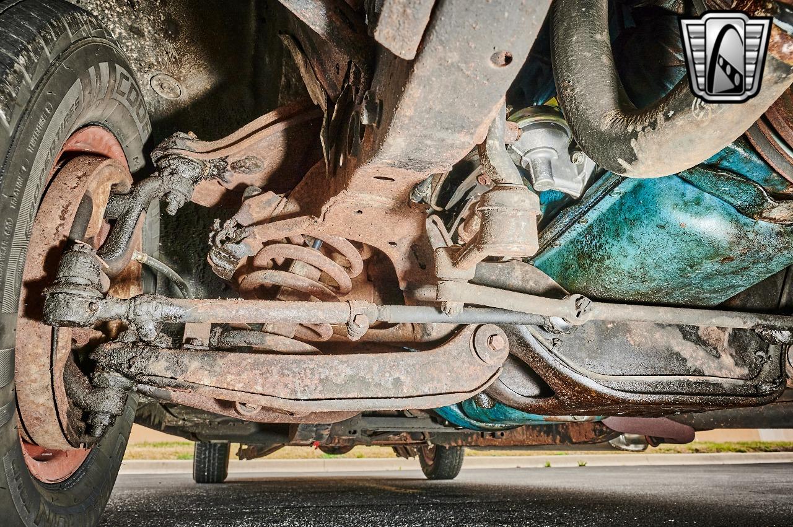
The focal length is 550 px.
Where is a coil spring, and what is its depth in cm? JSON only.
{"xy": [305, 275], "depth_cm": 59.2}
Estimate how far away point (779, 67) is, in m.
0.329
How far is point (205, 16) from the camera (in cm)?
65.5
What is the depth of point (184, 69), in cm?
67.4
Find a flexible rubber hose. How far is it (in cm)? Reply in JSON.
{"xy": [164, 272], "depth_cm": 61.9}
